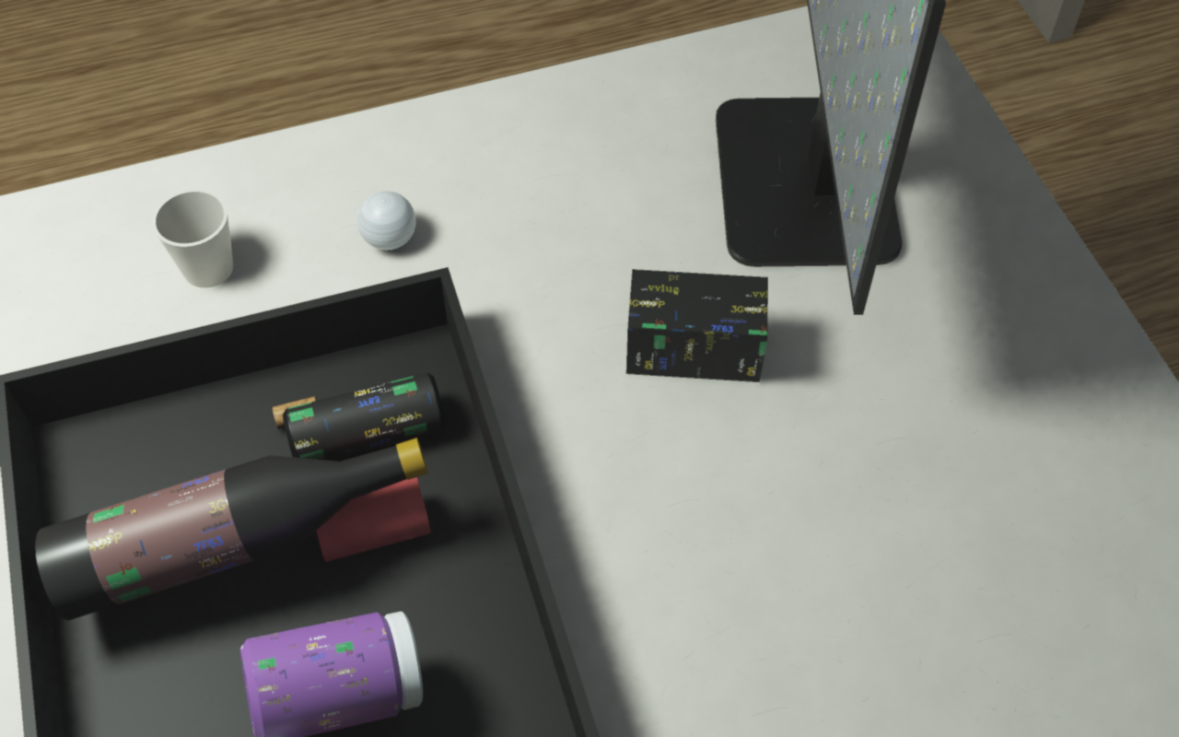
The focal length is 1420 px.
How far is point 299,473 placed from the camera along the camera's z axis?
43.66 inches

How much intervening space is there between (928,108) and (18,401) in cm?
93.8

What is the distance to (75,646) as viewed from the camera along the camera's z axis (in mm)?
1146

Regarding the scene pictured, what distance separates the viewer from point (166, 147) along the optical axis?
2.29 m

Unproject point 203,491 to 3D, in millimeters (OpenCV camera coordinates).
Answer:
(-300, 95, 1099)

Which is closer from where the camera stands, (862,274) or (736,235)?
(862,274)

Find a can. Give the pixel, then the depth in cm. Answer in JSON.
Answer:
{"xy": [365, 418], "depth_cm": 121.0}

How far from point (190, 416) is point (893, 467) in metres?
0.63

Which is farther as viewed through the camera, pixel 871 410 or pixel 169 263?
pixel 169 263

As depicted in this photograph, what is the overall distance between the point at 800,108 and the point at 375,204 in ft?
1.50

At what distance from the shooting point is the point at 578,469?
48.87 inches

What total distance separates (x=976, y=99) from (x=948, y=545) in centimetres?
53.5

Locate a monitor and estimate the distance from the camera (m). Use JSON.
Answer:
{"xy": [862, 139], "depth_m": 1.115}

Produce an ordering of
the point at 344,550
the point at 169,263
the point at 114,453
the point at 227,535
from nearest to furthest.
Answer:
1. the point at 227,535
2. the point at 344,550
3. the point at 114,453
4. the point at 169,263

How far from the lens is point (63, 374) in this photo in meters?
1.22

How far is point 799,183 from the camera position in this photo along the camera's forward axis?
4.638 feet

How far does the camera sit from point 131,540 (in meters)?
1.08

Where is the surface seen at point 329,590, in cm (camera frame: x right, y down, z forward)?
(-21.6, 18.4, 117.3)

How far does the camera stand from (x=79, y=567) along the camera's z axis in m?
1.08
